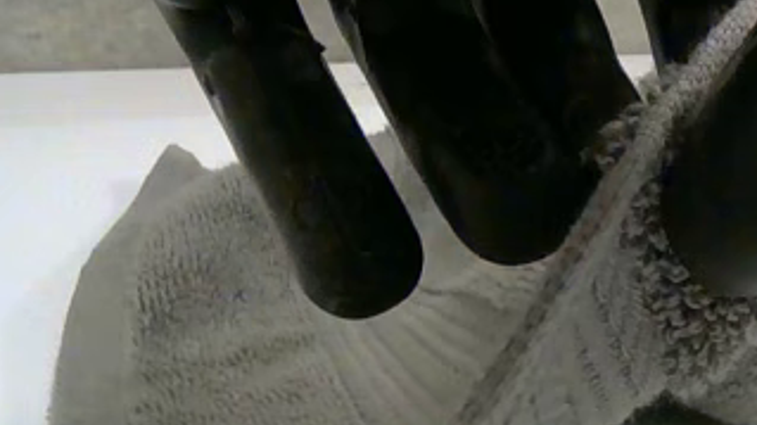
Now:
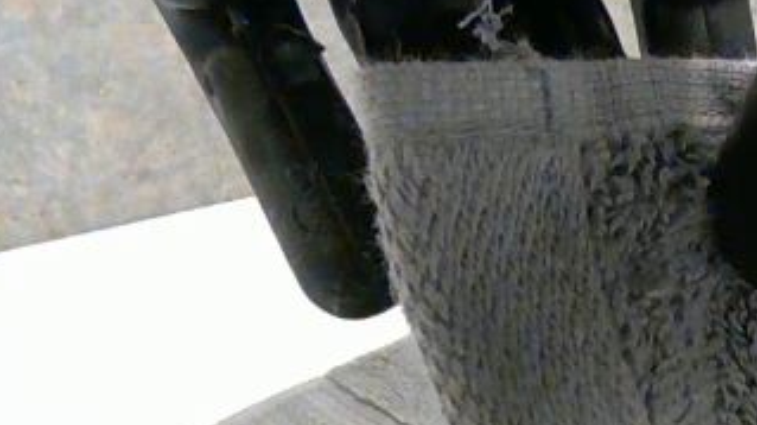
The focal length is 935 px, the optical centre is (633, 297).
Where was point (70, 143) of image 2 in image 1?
out of view
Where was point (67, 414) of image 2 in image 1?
out of view
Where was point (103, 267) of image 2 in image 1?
out of view
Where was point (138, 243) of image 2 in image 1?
out of view
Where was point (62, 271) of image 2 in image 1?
out of view
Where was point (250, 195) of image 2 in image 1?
out of view
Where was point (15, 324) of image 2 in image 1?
out of view
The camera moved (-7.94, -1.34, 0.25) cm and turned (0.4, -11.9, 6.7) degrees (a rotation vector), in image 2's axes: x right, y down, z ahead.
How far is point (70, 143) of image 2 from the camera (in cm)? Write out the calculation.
Match in image 1: out of view, so can't triangulate
Depth ≈ 58.7 cm
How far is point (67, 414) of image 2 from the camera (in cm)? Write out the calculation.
Match in image 1: out of view, so can't triangulate
Depth ≈ 40.7 cm
